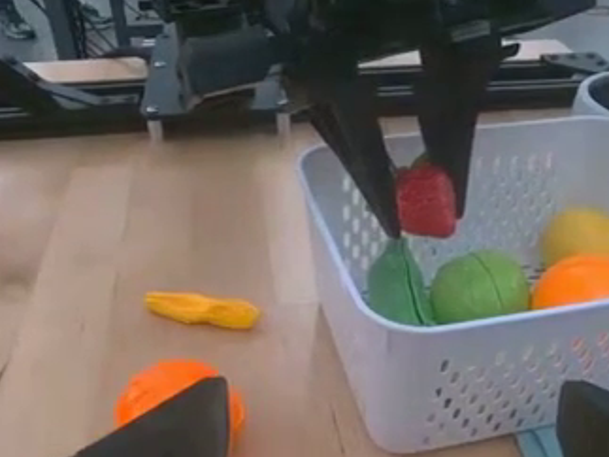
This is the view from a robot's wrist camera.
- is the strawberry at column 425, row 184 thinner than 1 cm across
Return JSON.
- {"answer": false}
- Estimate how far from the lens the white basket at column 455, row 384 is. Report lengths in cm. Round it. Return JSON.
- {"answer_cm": 24}
